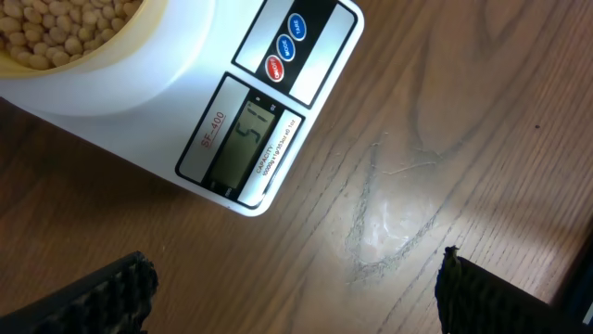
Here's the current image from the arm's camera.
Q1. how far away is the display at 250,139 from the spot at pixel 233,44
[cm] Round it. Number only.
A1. 6

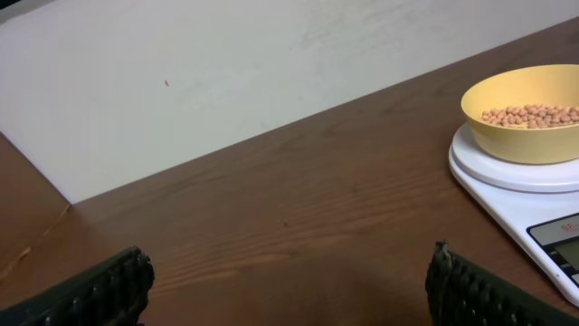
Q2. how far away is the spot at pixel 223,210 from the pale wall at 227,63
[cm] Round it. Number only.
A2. 28

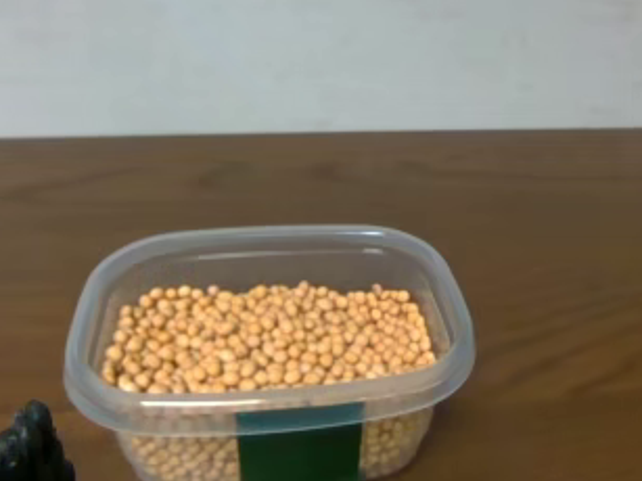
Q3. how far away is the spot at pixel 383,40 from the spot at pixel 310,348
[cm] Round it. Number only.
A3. 38

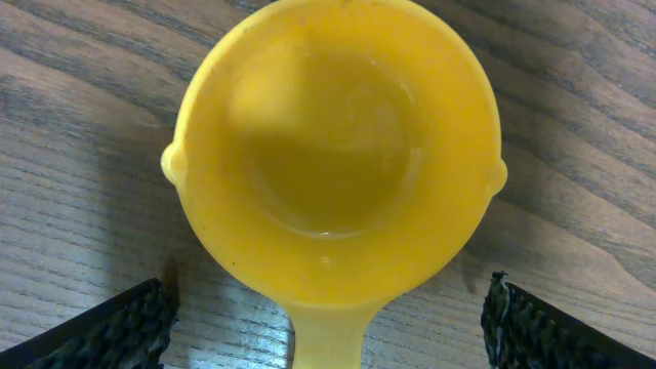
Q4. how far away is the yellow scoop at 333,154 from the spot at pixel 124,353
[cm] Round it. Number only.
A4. 7

